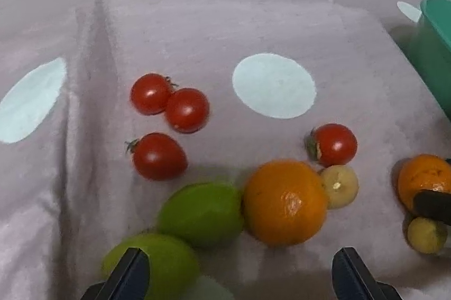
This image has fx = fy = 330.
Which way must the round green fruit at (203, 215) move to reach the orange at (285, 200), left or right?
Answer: right
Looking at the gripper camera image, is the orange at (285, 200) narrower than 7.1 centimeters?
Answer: yep
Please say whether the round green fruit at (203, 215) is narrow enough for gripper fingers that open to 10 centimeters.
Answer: yep
